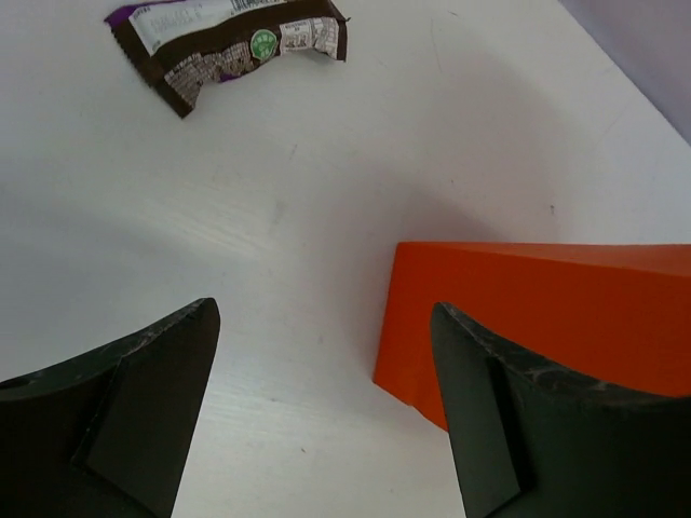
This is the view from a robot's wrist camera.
<question>How far apart are the surface at (505, 50) and the dark brown packet seen at (227, 43) in real space, point to point?</question>
<answer>About 245 mm</answer>
<question>What depth does the camera see the dark brown packet seen at (227, 43) at?</question>
<answer>About 234 mm</answer>
<question>Tell me which of the surface at (269, 284) and the surface at (505, 50) is more distant from the lens.</question>
<answer>The surface at (505, 50)</answer>
<question>Which is farther out, the surface at (557, 326) or the surface at (193, 357)?</question>
<answer>The surface at (557, 326)</answer>
<question>How much distance separates the camera from the surface at (394, 478)?</question>
<answer>About 341 mm</answer>
